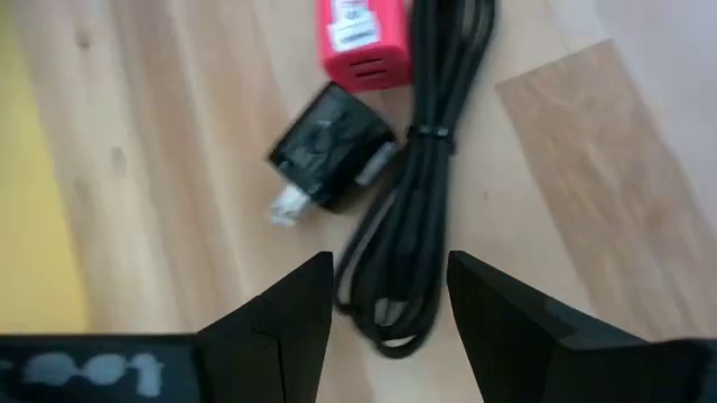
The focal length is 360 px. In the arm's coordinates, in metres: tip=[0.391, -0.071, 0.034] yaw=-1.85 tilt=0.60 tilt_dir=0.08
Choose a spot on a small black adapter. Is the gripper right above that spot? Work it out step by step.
Small black adapter: pixel (337, 147)
Where the gripper would land: (403, 270)
Gap right in the image ~ -0.020 m
Gap up in the image ~ 0.042 m
Image right, in the arm's axes = (cos(yaw), sin(yaw)) = (cos(-1.85), sin(-1.85)) = (-0.276, -0.961)
Image up, in the arm's axes = (-sin(yaw), cos(yaw)) = (0.961, -0.276)
Move = gap right * image right + gap up * image up = -0.020 * (-0.276, -0.961) + 0.042 * (0.961, -0.276) = (0.046, 0.008) m
New position = tip + move = (0.391, -0.071) + (0.046, 0.008) = (0.437, -0.063) m
Distance to move = sqrt(0.046**2 + 0.008**2) = 0.047 m
Lined up (within 0.02 m)? 0.047 >= 0.02, so no
